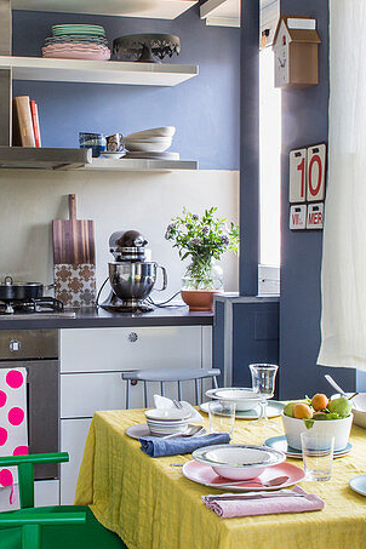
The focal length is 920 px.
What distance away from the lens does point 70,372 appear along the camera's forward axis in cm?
380

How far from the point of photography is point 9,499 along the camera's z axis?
148 inches

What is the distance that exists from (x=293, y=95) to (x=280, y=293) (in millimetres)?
791

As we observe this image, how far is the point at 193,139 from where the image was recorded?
15.2 ft

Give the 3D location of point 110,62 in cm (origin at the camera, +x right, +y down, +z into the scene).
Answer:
(-32, -95, 404)

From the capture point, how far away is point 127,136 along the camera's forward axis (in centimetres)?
420

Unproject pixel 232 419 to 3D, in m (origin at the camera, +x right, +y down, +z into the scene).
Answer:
(0.12, 0.35, 2.26)

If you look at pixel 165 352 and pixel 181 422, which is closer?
pixel 181 422

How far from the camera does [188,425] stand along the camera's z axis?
2.29 m

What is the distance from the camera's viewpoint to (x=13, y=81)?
4.25 meters

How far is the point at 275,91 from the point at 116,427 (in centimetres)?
240

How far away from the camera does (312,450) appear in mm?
1930

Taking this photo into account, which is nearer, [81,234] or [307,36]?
[307,36]

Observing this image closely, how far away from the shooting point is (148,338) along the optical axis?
391 centimetres

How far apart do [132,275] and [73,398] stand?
62 centimetres

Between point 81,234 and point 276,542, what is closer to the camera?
point 276,542

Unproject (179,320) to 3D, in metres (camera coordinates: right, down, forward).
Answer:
(-0.02, 0.19, 3.94)

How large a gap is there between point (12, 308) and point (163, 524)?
2.09 metres

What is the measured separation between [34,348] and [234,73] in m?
1.87

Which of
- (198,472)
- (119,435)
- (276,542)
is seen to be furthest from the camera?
(119,435)

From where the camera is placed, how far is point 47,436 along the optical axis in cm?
377

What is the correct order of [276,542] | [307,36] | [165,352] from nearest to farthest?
[276,542], [307,36], [165,352]

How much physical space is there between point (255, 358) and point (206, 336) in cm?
31
